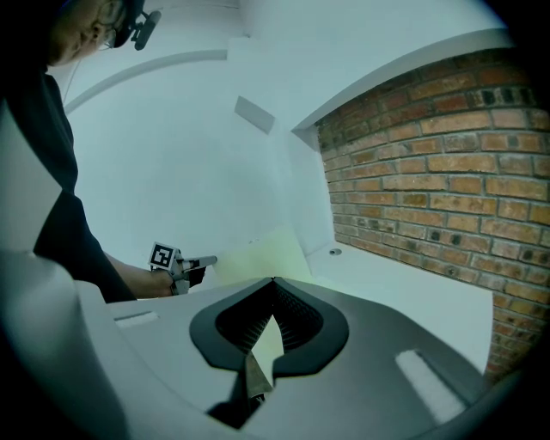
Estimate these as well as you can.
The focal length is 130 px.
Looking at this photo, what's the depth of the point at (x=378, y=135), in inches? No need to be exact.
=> 14 inches.
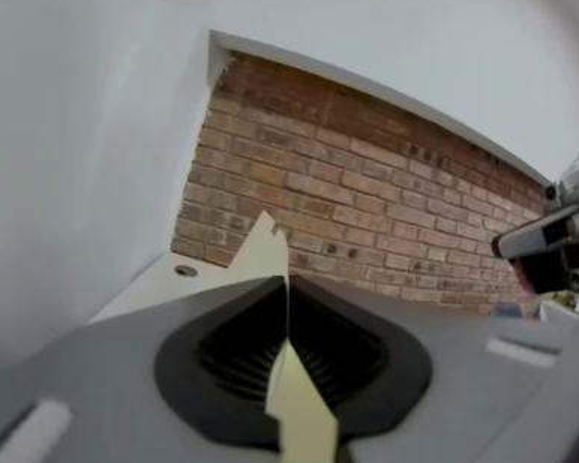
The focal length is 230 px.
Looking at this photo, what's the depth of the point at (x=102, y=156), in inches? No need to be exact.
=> 16 inches.
